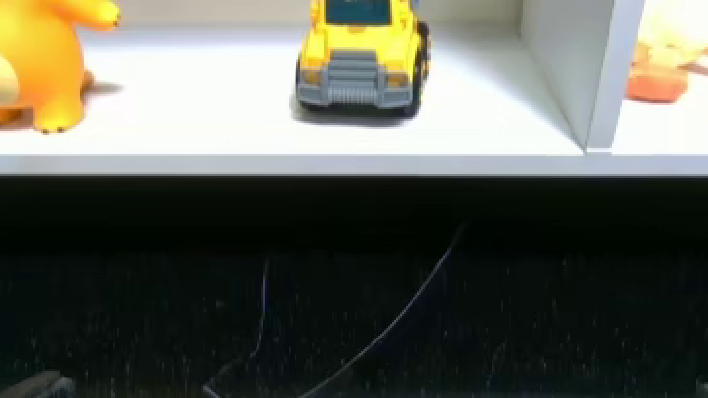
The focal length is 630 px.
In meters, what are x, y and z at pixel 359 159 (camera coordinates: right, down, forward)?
(0.003, -0.019, 0.305)

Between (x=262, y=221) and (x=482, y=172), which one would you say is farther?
(x=262, y=221)

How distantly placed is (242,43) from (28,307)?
8.45 inches

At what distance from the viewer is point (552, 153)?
30.7cm

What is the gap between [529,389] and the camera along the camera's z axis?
11.73 inches

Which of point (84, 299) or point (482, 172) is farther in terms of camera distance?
point (84, 299)

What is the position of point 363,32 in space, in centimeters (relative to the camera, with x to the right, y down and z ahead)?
(0.5, -8.1, 31.1)

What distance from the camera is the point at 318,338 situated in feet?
1.082

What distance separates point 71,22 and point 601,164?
273mm

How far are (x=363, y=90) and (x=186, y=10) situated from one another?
0.679 feet

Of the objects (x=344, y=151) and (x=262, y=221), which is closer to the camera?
(x=344, y=151)

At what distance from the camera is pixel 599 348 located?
32.1 cm

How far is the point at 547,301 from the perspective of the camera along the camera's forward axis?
1.154ft

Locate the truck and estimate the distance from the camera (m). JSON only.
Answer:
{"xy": [361, 36], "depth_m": 0.310}

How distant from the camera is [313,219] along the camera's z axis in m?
0.429

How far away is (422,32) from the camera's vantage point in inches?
13.59

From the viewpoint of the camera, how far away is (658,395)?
0.962 ft

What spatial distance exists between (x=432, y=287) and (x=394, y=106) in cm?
11.1
